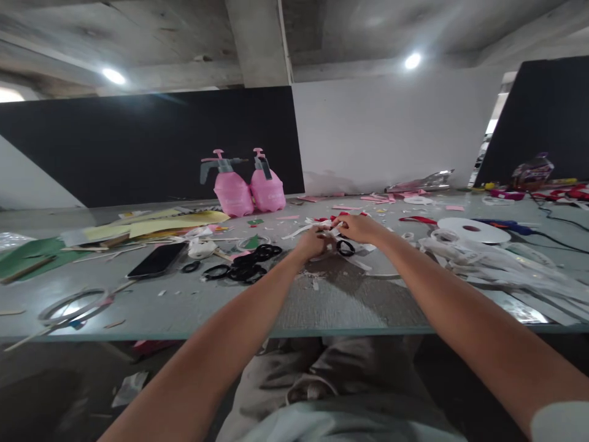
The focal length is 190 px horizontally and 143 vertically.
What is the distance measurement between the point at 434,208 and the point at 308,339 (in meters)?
0.679

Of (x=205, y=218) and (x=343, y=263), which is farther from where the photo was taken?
(x=205, y=218)

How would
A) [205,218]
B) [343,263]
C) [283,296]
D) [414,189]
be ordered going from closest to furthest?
1. [283,296]
2. [343,263]
3. [205,218]
4. [414,189]

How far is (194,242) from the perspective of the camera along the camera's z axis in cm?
57.8

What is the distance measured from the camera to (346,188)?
3.106 ft

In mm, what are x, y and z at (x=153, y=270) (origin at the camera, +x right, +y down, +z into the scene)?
(-311, 147, 465)

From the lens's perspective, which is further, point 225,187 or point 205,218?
point 205,218

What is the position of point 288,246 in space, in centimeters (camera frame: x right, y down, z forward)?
(-1.5, 8.8, 51.5)

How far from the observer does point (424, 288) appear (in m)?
0.263

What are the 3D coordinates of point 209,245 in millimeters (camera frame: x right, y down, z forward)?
(-214, 82, 518)

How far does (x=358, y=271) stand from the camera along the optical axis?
0.382 m

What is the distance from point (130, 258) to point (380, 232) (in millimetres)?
631

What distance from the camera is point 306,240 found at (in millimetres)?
410

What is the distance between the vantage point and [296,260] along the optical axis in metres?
0.361

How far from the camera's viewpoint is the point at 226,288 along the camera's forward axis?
38.9cm

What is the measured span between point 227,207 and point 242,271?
0.421 metres

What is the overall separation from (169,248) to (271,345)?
41.5cm

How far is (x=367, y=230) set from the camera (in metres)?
0.364

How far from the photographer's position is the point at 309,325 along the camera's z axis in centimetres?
28.2

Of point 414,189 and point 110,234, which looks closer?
point 110,234

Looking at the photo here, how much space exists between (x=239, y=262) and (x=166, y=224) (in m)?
0.487

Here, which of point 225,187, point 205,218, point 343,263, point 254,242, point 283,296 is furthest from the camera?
point 205,218

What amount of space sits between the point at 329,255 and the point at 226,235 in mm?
352
